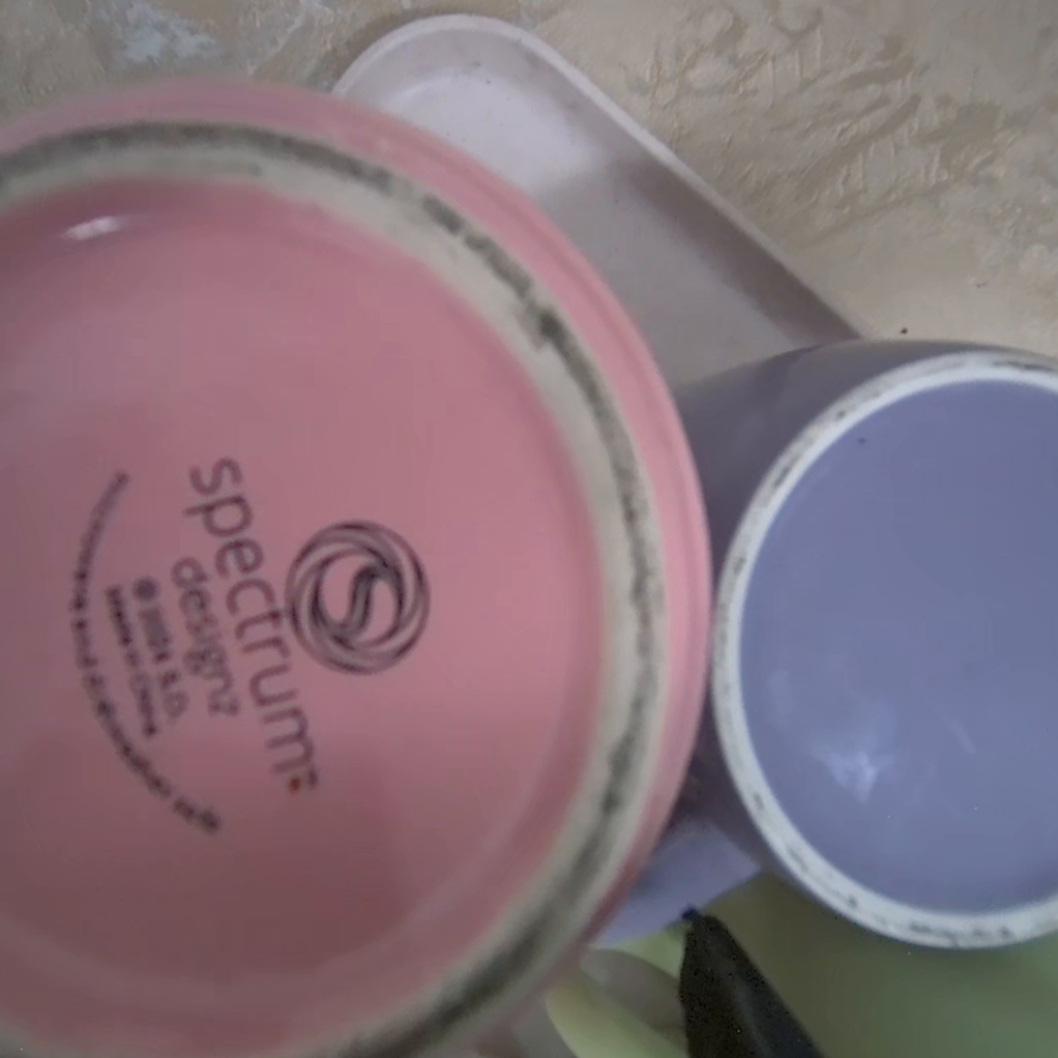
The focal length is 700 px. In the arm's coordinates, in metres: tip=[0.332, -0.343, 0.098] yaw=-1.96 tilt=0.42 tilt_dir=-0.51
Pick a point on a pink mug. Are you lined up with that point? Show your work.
Pink mug: at (197, 592)
Spot straight below the gripper: (481, 688)
Offset right in the picture: about -0.027 m
Offset up in the picture: about 0.045 m
Picture right, in the arm's axes = (cos(yaw), sin(yaw)) = (cos(-1.96), sin(-1.96)) = (-0.379, -0.925)
Picture up, in the arm's axes = (-sin(yaw), cos(yaw)) = (0.925, -0.379)
Move = offset right * picture right + offset up * picture up = -0.027 * (-0.379, -0.925) + 0.045 * (0.925, -0.379) = (0.052, 0.008) m
Target = tip + move = (0.332, -0.343) + (0.052, 0.008) = (0.384, -0.335) m
Distance to move = sqrt(0.052^2 + 0.008^2) = 0.053 m
Lined up (within 0.02 m)? 0.053 >= 0.02, so no
